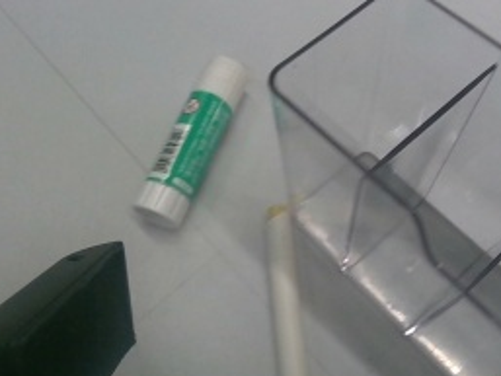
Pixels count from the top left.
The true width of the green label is 0.023 m.
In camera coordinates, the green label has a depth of 0.209 m.
